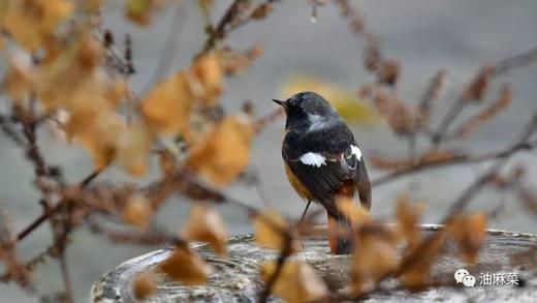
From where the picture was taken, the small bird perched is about 1.34 m away.
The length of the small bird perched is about 0.13 m.
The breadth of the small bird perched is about 0.06 m.
